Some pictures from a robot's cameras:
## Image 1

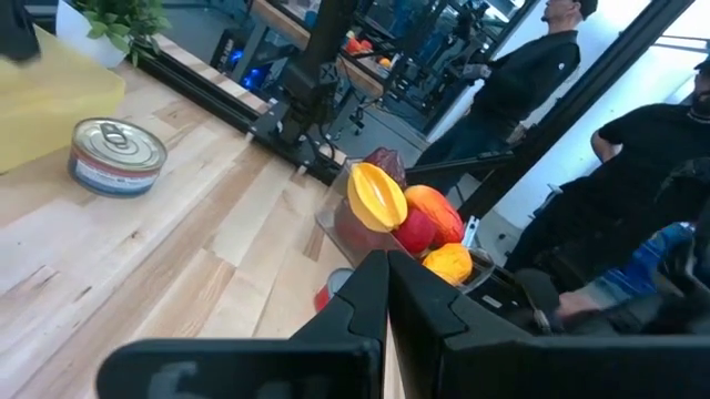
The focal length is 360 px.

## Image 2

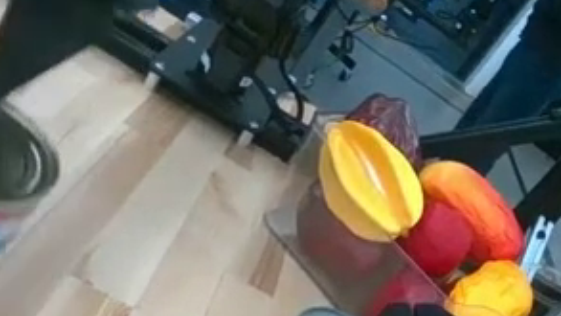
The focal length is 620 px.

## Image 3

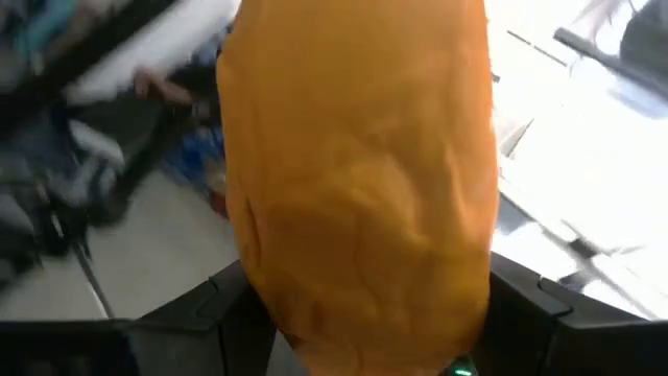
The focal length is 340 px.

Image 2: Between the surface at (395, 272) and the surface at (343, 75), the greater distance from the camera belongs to the surface at (343, 75).
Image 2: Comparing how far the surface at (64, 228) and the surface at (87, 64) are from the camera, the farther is the surface at (87, 64).
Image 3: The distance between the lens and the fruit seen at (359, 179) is 6.1 centimetres.
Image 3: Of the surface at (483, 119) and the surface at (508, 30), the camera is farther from the surface at (508, 30).
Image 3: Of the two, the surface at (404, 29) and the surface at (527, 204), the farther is the surface at (527, 204).
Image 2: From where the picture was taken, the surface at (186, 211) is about 51.5 centimetres away.
